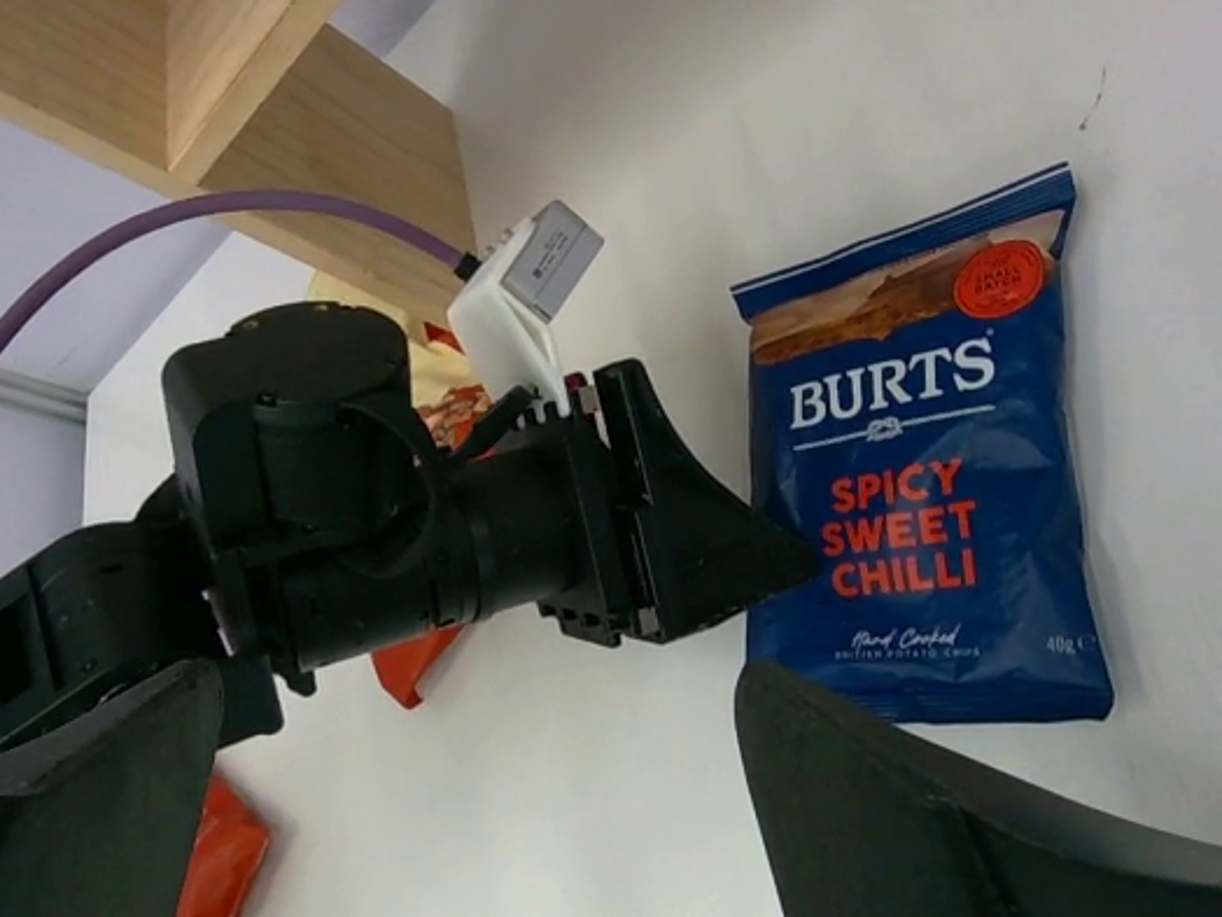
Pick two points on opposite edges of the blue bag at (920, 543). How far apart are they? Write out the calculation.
Actual size ≈ 19.2 cm
Opposite edges: (897, 230), (934, 718)
Size in the image = √((934 − 897)² + (718 − 230)²) = 489 px
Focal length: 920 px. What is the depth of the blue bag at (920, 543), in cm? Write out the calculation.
Depth = focal length × actual size ÷ size in the image = 920 × 19.2 ÷ 489 = 36.1 cm
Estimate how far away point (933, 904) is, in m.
0.084
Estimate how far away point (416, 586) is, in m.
0.302
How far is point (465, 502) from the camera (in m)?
0.308
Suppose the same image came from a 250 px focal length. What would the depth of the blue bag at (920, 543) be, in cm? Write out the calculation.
Depth = focal length × actual size ÷ size in the image = 250 × 19.2 ÷ 489 = 9.8 cm
